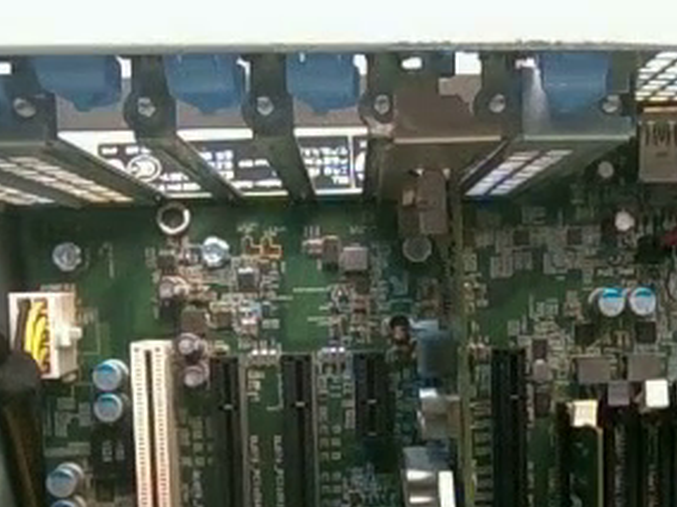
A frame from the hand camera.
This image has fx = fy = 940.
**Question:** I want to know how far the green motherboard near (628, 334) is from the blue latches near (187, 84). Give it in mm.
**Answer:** 168

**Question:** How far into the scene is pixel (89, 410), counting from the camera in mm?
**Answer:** 275

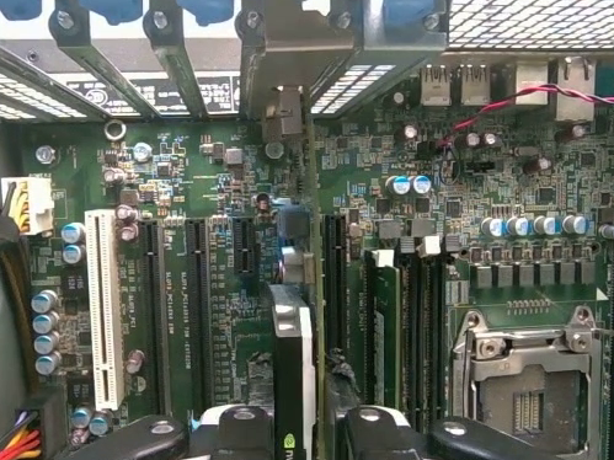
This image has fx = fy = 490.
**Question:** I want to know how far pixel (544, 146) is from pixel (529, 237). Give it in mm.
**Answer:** 44

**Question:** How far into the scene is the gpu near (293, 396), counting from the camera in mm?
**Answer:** 130

